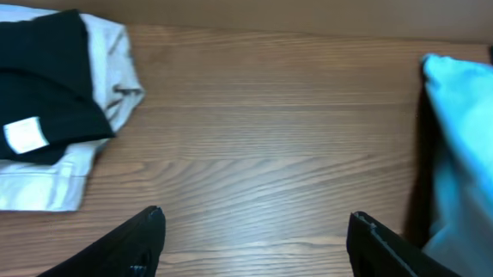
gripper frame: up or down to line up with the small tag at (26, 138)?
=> down
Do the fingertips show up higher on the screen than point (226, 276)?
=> yes
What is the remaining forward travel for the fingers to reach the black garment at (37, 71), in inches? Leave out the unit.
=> 8.7
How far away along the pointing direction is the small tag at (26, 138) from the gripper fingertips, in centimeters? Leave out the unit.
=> 17.0
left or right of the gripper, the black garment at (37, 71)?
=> left
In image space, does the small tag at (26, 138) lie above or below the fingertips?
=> above
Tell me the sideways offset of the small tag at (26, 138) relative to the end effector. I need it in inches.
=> 9.2 left
